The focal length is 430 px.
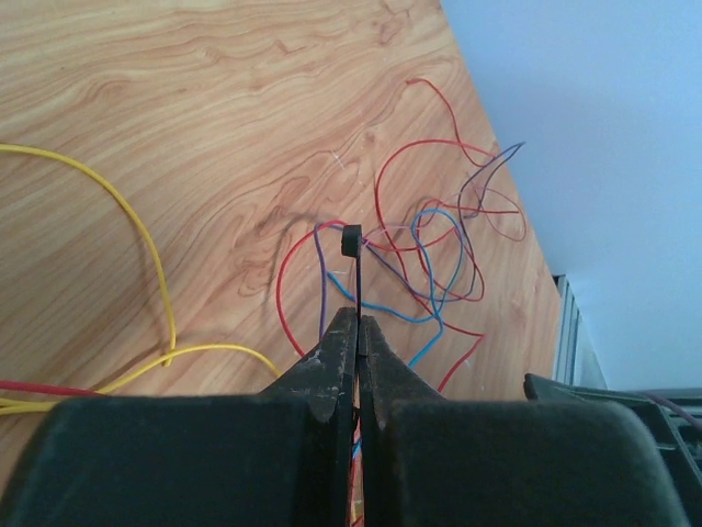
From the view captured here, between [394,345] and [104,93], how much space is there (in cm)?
20.1

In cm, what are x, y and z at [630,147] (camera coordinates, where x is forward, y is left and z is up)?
(53.3, -34.3, 15.1)

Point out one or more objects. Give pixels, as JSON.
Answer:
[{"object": "zip tie", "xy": [349, 240]}]

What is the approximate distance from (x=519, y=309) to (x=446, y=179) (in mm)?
182

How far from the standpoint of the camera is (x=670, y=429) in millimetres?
198

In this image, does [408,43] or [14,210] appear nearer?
[14,210]

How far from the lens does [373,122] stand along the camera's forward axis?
1.002 feet

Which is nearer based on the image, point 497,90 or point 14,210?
point 14,210

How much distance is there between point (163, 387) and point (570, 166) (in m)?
0.578

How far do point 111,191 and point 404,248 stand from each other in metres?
0.194

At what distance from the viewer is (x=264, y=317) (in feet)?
0.648

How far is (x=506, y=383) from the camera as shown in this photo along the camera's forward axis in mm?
405

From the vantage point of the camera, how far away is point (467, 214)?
0.408 meters

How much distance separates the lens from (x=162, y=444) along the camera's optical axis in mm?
31

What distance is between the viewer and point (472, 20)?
20.24 inches

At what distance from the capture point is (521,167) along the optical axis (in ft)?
1.955

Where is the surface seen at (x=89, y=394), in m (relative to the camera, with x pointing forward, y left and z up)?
(0.135, 0.085, -0.040)

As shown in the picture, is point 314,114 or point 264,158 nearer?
point 264,158
